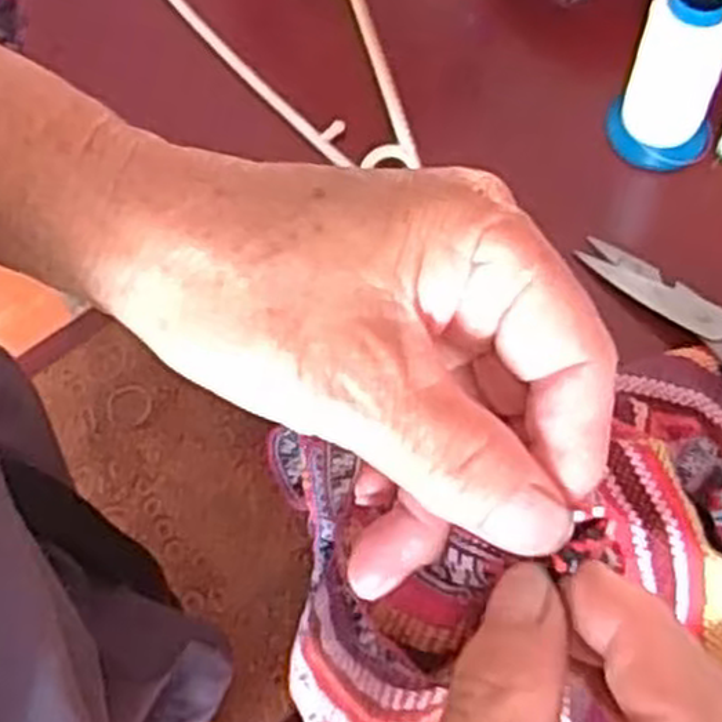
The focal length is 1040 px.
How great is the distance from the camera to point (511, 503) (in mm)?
218

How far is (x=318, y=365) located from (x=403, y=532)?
0.06 meters

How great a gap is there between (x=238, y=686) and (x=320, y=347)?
59.8 cm

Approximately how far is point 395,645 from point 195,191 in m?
0.13

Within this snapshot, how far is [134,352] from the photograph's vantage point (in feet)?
2.82

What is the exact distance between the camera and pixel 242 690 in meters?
0.75

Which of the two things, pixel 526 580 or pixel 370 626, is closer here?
pixel 526 580

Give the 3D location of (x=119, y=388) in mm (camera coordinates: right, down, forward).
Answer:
(-193, 21, 849)

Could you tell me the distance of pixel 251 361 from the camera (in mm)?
211

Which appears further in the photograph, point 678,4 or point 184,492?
point 184,492

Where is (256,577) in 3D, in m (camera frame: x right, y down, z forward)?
(-0.076, 0.156, 0.778)

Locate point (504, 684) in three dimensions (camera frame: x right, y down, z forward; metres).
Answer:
(0.028, 0.062, 0.208)

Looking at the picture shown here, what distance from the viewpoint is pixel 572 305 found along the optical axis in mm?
219

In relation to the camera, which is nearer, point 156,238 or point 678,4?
point 156,238

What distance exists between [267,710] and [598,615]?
583 mm

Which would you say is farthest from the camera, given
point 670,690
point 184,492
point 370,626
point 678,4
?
point 184,492

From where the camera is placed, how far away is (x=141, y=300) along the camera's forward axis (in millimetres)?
211

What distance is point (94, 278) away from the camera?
21.4 centimetres

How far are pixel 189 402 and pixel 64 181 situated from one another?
63.8cm

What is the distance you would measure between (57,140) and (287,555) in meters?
0.59

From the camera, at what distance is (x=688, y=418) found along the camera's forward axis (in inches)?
20.67

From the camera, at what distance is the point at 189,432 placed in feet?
2.74

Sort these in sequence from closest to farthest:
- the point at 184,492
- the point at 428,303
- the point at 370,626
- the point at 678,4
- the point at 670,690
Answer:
the point at 670,690 < the point at 428,303 < the point at 370,626 < the point at 678,4 < the point at 184,492
